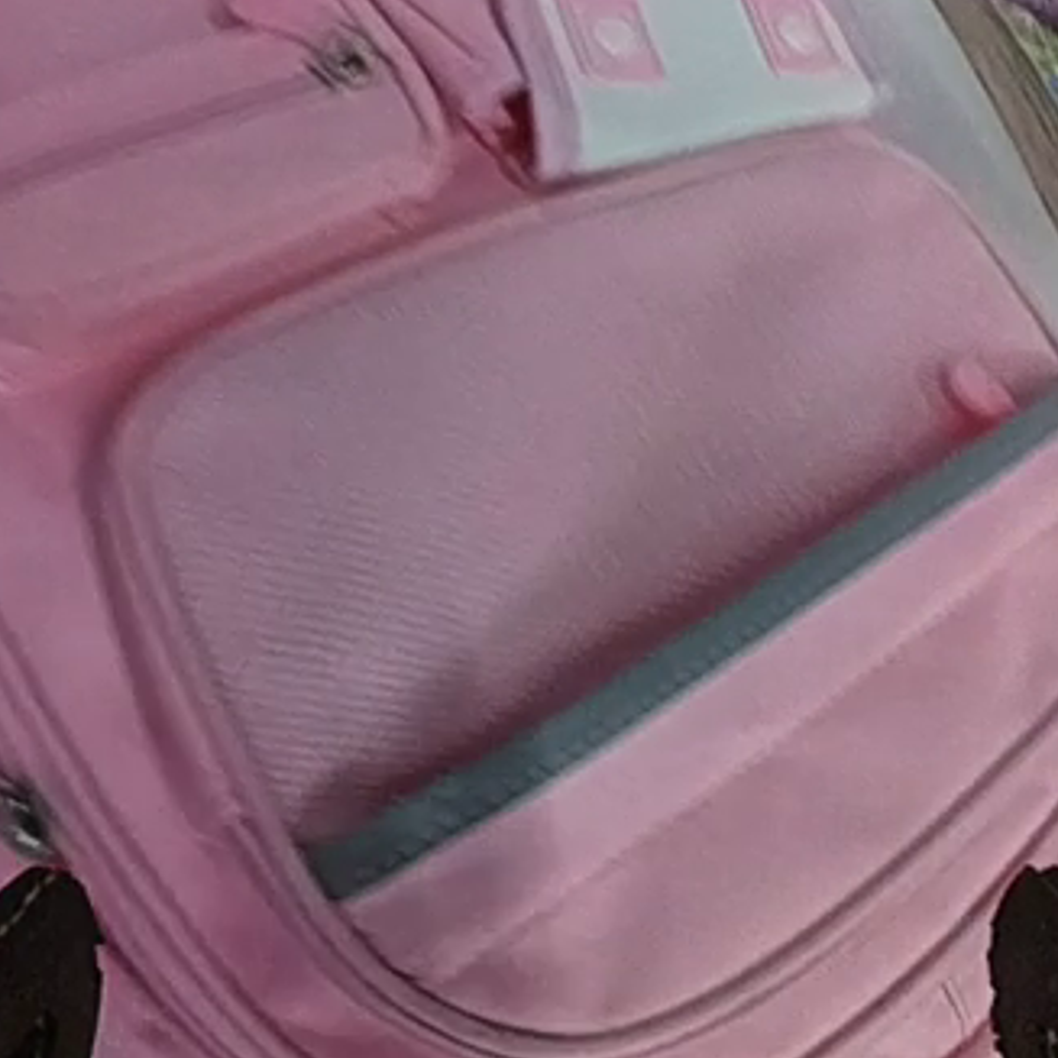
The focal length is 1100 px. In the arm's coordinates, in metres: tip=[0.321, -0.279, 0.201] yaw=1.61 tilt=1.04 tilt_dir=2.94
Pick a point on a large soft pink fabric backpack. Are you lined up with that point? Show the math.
Large soft pink fabric backpack: pixel (545, 626)
Going straight down, the gripper lands at: (409, 947)
Gap right in the picture ~ 0.019 m
Gap up in the picture ~ 0.050 m
Picture right, in the arm's axes = (cos(yaw), sin(yaw)) = (cos(1.61), sin(1.61)) = (-0.039, 0.999)
Picture up, in the arm's axes = (-sin(yaw), cos(yaw)) = (-0.999, -0.039)
Move = gap right * picture right + gap up * picture up = 0.019 * (-0.039, 0.999) + 0.050 * (-0.999, -0.039) = (-0.051, 0.017) m
New position = tip + move = (0.321, -0.279) + (-0.051, 0.017) = (0.270, -0.262) m
Length of the move = sqrt((-0.051)**2 + 0.017**2) = 0.054 m
Lined up (within 0.02 m)? 0.054 >= 0.02, so no
